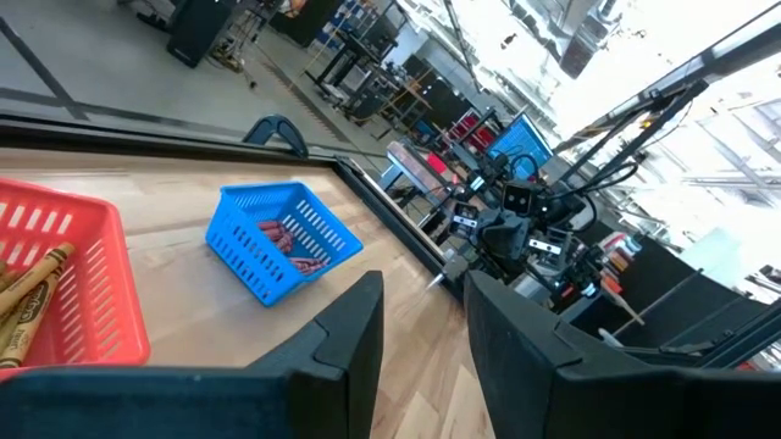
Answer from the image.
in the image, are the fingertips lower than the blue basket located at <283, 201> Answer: Yes.
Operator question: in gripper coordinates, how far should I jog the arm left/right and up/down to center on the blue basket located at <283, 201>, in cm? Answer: Shift 14.1 cm left and 8.2 cm down.
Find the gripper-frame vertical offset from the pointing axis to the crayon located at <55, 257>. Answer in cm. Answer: Shift 3.9 cm down.
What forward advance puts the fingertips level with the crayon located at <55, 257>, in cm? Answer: Still 10.4 cm.
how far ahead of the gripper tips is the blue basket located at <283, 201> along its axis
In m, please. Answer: I'd say 0.354 m.
